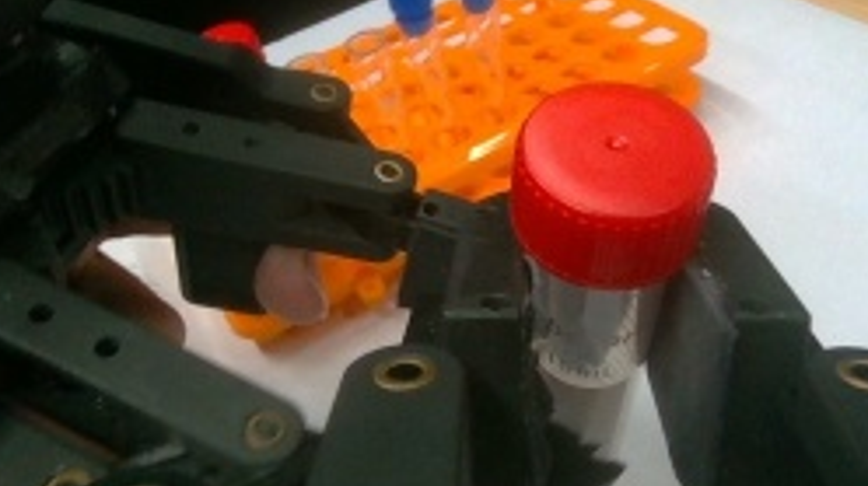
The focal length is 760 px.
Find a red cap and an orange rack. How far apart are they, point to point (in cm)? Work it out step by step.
Red cap: pixel (614, 159), depth: about 7.0 cm
Orange rack: pixel (582, 33), depth: about 36.3 cm
Gap across the image: about 8.5 cm
Depth gap = 36.3 - 7.0 = 29.3 cm
Distance = sqrt(gap across the image^2 + depth gap^2) = sqrt(8.5^2 + 29.3^2) = 30.5 cm
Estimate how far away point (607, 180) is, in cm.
6.9
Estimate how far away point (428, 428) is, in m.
0.06
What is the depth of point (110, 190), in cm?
13.6
